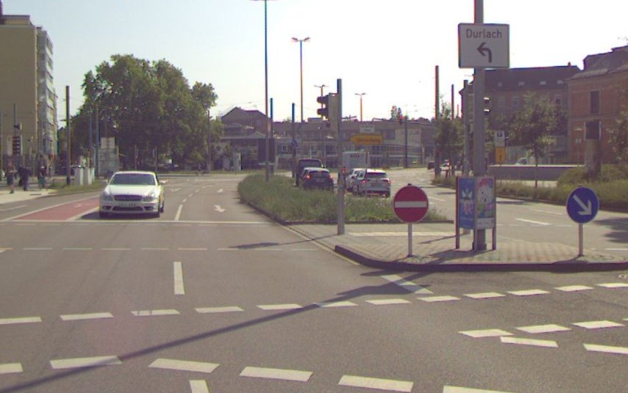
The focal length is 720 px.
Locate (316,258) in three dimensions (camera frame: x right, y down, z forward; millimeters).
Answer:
(10, 952, 11689)

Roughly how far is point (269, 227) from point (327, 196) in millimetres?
3487

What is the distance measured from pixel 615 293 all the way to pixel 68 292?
6549 millimetres

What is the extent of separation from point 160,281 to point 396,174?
4824mm

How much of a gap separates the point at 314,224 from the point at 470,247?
5870 mm

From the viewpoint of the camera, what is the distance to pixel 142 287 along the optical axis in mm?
8456

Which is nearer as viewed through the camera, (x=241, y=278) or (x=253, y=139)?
(x=241, y=278)

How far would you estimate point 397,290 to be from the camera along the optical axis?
8.89 meters

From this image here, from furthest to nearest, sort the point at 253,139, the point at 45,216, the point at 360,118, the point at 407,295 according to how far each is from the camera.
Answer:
1. the point at 253,139
2. the point at 360,118
3. the point at 45,216
4. the point at 407,295

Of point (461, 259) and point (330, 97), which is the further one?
point (330, 97)

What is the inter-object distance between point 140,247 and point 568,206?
729cm

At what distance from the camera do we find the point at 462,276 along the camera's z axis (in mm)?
10083

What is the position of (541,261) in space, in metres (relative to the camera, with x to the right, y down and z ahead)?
(3.53, 0.96, 11.79)

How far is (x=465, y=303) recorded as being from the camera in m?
8.21

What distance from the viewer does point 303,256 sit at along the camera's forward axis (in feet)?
39.1

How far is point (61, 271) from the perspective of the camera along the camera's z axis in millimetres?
9607

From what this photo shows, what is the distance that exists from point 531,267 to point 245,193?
64.9ft

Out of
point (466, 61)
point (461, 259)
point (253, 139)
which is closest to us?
point (461, 259)

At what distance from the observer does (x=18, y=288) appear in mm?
8172

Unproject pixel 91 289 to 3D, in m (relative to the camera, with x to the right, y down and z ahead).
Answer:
(-2.57, 1.03, 8.14)

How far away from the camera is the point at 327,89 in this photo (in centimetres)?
1696

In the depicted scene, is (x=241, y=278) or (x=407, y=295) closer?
(x=407, y=295)

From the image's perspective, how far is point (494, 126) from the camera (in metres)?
45.9
